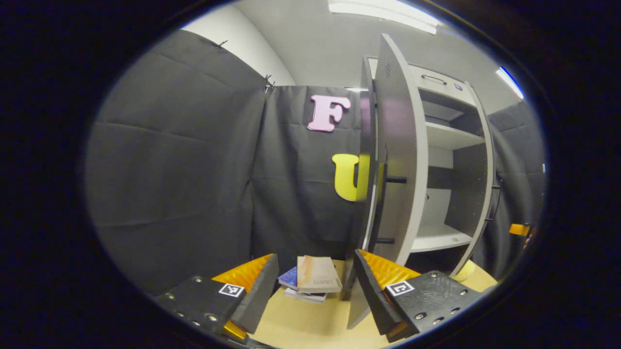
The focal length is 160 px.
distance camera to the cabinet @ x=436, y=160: 58.0 cm
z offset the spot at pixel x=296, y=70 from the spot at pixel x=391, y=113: 199.1 cm
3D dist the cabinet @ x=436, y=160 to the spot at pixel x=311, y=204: 80.4 cm
